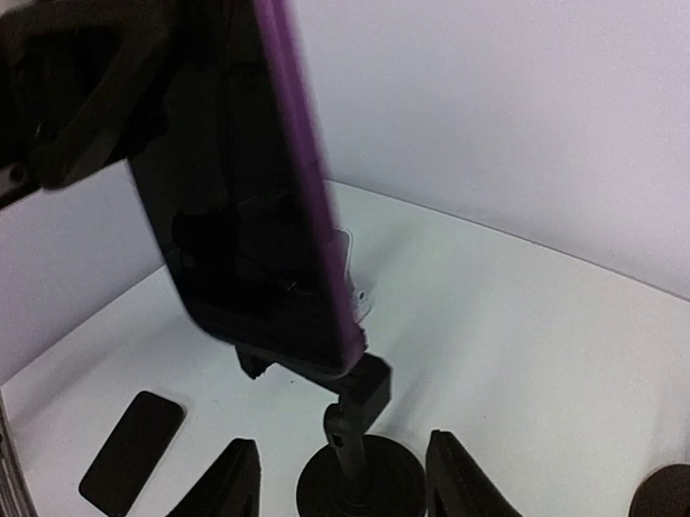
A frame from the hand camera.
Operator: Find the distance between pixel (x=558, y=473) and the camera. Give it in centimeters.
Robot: Its depth is about 27.1cm.
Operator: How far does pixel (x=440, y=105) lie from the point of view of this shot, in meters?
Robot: Close to 0.539m.
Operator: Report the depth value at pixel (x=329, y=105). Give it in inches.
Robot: Roughly 26.8in from the viewpoint.
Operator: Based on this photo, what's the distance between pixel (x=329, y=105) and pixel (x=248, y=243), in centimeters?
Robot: Straight line: 65.2cm.
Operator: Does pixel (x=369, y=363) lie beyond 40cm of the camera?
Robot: nope
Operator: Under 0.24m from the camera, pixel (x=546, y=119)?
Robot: nope
